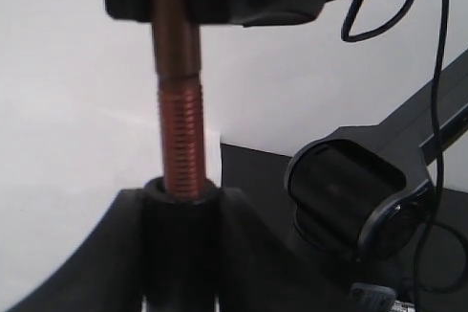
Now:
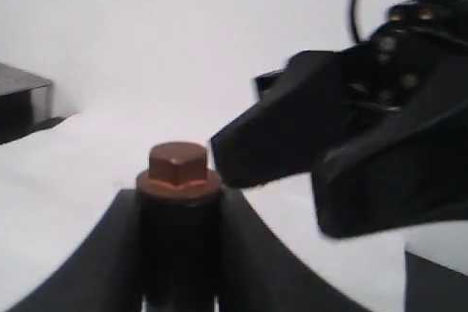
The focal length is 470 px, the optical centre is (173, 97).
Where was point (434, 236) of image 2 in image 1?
[243, 129]
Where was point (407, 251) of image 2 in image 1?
[223, 145]
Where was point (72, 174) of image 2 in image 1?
out of view
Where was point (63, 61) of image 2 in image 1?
out of view
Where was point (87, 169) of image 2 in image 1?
out of view
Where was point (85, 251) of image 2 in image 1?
on the gripper
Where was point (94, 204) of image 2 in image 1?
out of view
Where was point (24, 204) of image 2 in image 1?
out of view
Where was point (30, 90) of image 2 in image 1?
out of view
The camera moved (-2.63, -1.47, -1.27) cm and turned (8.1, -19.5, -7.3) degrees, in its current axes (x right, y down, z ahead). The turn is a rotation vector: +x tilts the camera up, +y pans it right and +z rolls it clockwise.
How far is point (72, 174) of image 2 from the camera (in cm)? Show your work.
Match in image 1: out of view, so can't triangulate
Estimated depth ≈ 68.3 cm
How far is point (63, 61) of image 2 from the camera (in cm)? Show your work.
Match in image 1: out of view, so can't triangulate
Estimated depth ≈ 87.0 cm
